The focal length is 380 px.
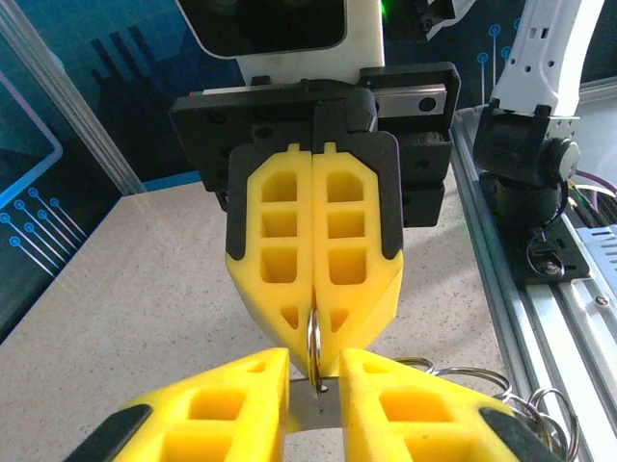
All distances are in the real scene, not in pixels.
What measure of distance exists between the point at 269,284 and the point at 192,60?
2.331 ft

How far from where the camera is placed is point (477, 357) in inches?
13.67

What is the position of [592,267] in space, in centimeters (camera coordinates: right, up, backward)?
(29.0, -3.7, -37.9)

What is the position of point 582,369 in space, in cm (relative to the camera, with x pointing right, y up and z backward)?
(23.2, -11.7, -31.4)

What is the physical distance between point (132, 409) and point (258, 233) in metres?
0.055

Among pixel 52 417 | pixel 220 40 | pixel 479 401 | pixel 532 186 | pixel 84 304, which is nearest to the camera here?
pixel 479 401

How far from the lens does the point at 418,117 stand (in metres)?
0.139

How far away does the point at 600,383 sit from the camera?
0.302 meters

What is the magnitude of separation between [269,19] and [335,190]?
53 millimetres

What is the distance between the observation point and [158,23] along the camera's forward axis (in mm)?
658

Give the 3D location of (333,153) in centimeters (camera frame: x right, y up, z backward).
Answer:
(0.7, 2.3, -11.2)

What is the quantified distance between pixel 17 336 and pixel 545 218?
761mm

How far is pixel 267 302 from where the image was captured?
0.330ft

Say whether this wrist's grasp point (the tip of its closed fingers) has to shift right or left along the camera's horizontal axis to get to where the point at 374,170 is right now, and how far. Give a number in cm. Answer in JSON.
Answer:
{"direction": "right", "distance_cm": 1.8}

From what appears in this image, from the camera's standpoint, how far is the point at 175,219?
707mm

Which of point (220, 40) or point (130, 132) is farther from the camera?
point (130, 132)

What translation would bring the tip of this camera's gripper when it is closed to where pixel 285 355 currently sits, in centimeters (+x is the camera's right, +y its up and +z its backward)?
(-0.6, 0.6, 0.8)

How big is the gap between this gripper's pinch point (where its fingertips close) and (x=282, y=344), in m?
0.011

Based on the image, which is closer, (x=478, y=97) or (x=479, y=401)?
(x=479, y=401)

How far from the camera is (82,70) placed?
0.733 metres

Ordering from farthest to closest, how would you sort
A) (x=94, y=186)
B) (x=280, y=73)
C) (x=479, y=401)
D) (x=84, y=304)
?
1. (x=94, y=186)
2. (x=84, y=304)
3. (x=280, y=73)
4. (x=479, y=401)

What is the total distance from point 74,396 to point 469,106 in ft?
2.480

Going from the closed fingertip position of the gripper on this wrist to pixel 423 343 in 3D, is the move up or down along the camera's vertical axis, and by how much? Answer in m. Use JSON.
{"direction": "down", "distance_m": 0.079}

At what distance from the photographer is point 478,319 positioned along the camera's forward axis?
376mm

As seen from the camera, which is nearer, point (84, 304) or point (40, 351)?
point (40, 351)

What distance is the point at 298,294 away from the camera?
10.0 cm

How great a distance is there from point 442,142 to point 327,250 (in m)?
0.069
